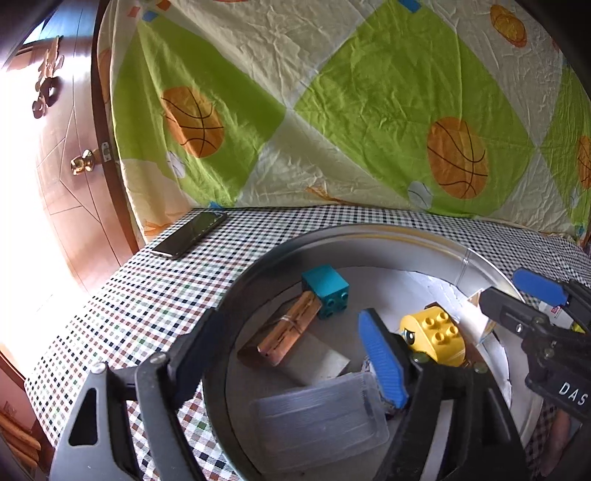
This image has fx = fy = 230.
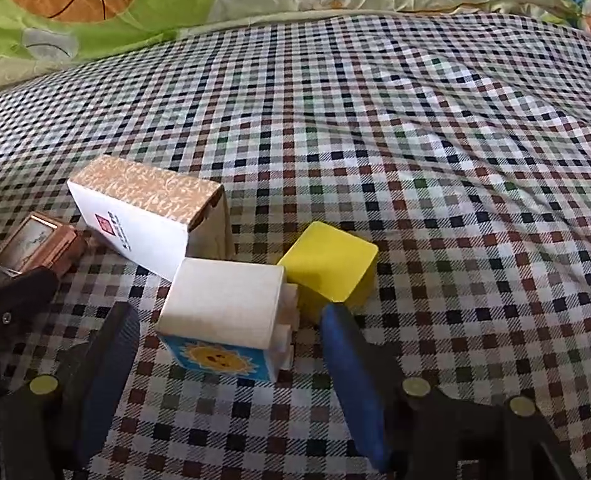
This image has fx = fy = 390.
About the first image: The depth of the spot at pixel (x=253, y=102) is 342 millimetres.
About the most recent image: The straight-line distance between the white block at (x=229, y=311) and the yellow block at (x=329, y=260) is 41 millimetres.
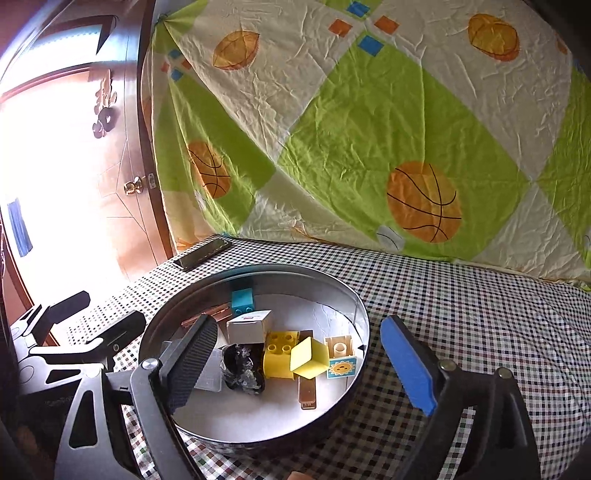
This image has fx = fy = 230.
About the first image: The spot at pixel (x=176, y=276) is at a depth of 295 millimetres.
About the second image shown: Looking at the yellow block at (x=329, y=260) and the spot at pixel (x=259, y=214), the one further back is the spot at pixel (x=259, y=214).
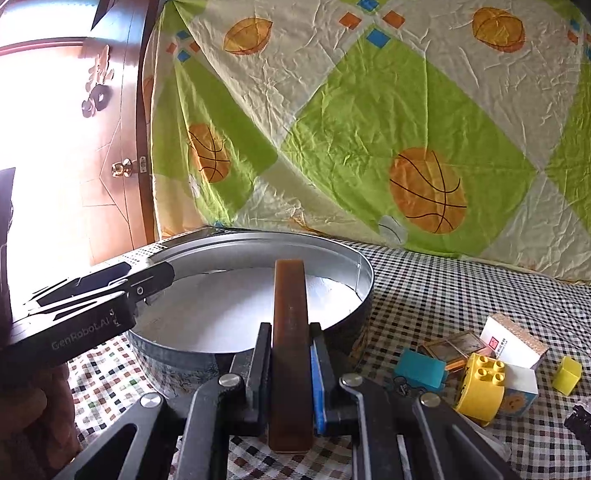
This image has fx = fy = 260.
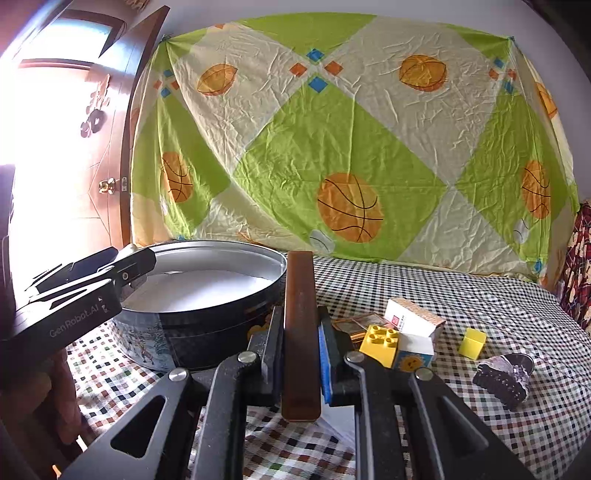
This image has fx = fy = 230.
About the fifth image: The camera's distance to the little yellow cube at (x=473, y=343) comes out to 190 millimetres.
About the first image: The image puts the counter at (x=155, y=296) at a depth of 260 millimetres.
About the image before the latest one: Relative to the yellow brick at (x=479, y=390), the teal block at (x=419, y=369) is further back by 38 millimetres.
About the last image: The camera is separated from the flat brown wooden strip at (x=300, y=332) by 99 millimetres.
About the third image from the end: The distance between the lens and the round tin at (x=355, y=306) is 277 millimetres.
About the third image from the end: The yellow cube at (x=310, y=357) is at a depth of 187 millimetres.
